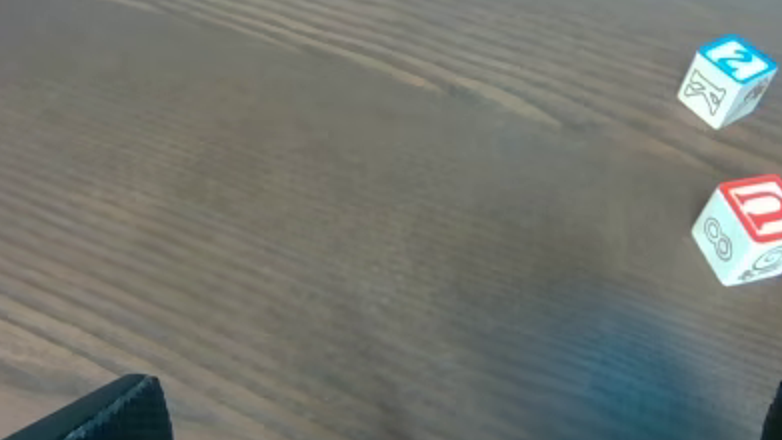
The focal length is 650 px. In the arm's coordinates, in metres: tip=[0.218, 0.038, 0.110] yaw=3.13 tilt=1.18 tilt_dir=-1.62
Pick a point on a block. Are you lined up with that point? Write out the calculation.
Block: pixel (757, 229)
Spot straight below the gripper: below the image
Offset right in the image ≈ 0.123 m
Offset up in the image ≈ 0.112 m
Image right, in the arm's axes = (cos(yaw), sin(yaw)) = (cos(3.13), sin(3.13)) = (-1.000, 0.012)
Image up, in the arm's axes = (-sin(yaw), cos(yaw)) = (-0.012, -1.000)
Move = offset right * image right + offset up * image up = 0.123 * (-1.000, 0.012) + 0.112 * (-0.012, -1.000) = (-0.124, -0.111) m
Target = tip + move = (0.218, 0.038) + (-0.124, -0.111) = (0.094, -0.073) m
Distance to move = sqrt((-0.124)^2 + (-0.111)^2) = 0.166 m
Lined up (within 0.02 m)? 0.166 >= 0.02, so no
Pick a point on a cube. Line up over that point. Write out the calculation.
Cube: pixel (733, 71)
Spot straight below the gripper: below the image
Offset right in the image ≈ 0.140 m
Offset up in the image ≈ 0.207 m
Image right, in the arm's axes = (cos(yaw), sin(yaw)) = (cos(3.13), sin(3.13)) = (-1.000, 0.012)
Image up, in the arm's axes = (-sin(yaw), cos(yaw)) = (-0.012, -1.000)
Move = offset right * image right + offset up * image up = 0.140 * (-1.000, 0.012) + 0.207 * (-0.012, -1.000) = (-0.142, -0.205) m
Target = tip + move = (0.218, 0.038) + (-0.142, -0.205) = (0.076, -0.167) m
Distance to move = sqrt((-0.142)^2 + (-0.205)^2) = 0.249 m
Already lined up (within 0.02 m)? 0.249 >= 0.02, so no
